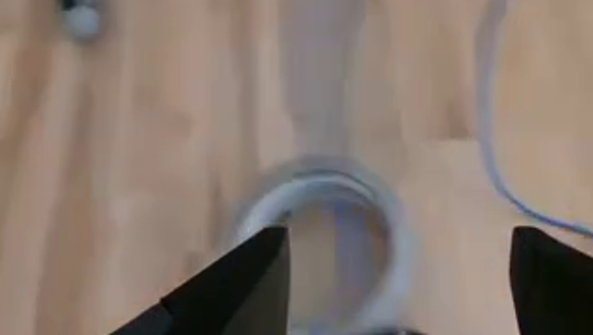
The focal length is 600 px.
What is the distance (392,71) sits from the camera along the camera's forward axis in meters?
0.38

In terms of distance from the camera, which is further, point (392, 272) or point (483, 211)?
point (483, 211)

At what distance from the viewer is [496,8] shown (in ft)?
1.24

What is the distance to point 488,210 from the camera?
331 millimetres

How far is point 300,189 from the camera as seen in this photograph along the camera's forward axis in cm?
32.2

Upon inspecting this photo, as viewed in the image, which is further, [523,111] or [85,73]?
[85,73]

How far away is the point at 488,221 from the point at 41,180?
277mm

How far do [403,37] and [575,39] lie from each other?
10.8 cm

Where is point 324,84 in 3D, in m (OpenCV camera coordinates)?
(0.018, -0.053, 0.381)

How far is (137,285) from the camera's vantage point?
0.35m

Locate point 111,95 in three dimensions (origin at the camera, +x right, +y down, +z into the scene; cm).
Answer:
(-12.2, -4.8, 40.7)

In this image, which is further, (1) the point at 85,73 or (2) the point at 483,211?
(1) the point at 85,73

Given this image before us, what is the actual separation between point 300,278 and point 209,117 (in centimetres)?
12.2

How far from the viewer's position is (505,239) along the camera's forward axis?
0.32m

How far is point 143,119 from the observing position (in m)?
0.40

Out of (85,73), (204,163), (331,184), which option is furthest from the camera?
(85,73)

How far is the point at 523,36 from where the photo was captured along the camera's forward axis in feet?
1.20

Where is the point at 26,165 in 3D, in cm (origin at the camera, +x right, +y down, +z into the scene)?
(-17.2, -0.2, 39.8)

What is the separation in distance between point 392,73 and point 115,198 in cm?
18.9

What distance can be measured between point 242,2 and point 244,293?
0.36m

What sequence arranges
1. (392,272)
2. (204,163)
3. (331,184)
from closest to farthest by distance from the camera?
(392,272), (331,184), (204,163)

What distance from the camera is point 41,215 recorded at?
15.07 inches

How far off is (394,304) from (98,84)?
250mm
